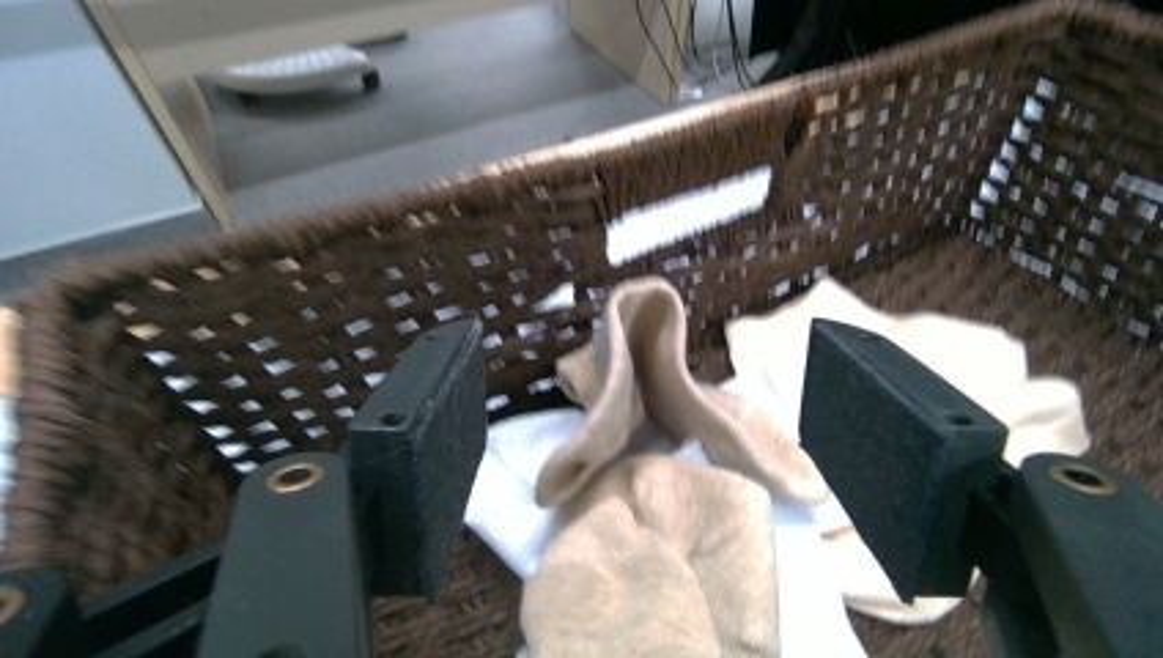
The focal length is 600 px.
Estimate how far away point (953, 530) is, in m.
0.071
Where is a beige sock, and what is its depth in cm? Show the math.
Position in the image: (651, 582)
Endpoints: (544, 556), (772, 556)
Apparent size = 772 - 544 = 228 px
True size: about 6.6 cm
Depth = focal length * true size / apparent size = 600 * 6.6 / 228 = 17.4 cm
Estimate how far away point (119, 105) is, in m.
1.075
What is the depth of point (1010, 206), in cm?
29.7
